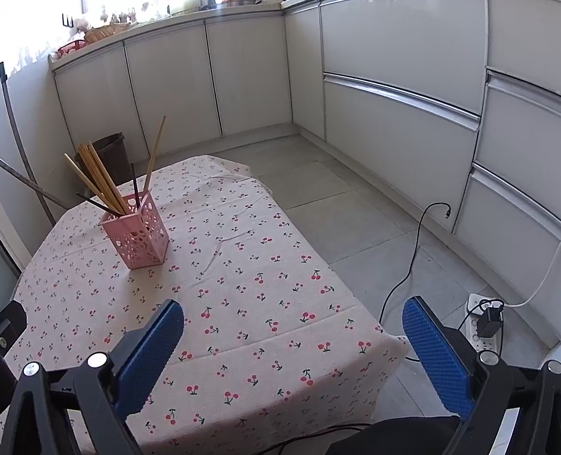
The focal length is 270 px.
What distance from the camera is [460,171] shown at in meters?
0.54

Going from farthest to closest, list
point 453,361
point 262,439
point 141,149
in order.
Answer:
point 141,149
point 262,439
point 453,361

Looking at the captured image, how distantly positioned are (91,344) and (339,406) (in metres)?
0.35

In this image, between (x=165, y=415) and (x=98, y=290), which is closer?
(x=165, y=415)

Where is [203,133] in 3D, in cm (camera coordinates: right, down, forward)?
(-40.3, -48.4, 132.6)

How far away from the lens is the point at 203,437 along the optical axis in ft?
0.69

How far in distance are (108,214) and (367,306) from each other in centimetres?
56.1

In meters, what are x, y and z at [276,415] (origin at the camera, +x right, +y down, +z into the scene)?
(-0.006, 0.198, 0.239)

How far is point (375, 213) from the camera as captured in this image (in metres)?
0.87

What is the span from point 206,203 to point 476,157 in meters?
0.59

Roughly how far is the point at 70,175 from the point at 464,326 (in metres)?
1.56

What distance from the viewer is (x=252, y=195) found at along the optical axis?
0.53m

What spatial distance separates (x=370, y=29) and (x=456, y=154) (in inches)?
17.74

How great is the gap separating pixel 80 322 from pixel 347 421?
469mm

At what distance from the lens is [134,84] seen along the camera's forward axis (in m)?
1.04

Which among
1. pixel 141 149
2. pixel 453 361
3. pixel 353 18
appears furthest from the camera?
pixel 141 149

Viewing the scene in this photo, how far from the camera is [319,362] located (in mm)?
260

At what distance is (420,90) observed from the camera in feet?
1.84

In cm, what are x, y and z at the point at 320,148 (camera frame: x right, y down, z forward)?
(20.0, -40.4, 134.4)

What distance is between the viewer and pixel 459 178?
0.55 meters

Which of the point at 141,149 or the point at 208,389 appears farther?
the point at 141,149

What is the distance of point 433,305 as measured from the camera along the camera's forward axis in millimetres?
565

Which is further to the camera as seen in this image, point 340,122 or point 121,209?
point 340,122
